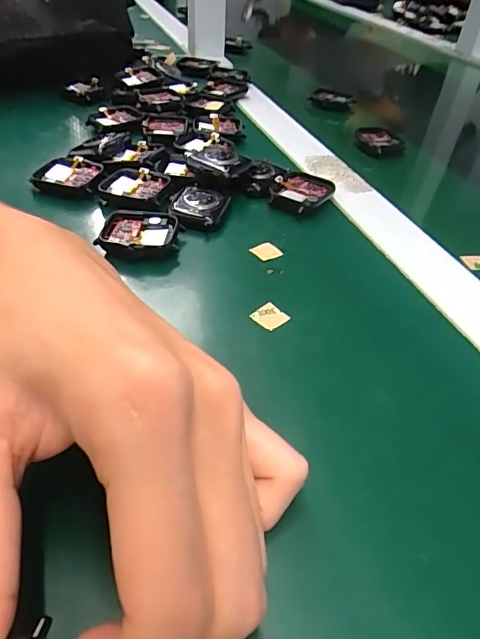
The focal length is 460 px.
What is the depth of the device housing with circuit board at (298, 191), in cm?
32.1
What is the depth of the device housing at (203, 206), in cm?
30.1
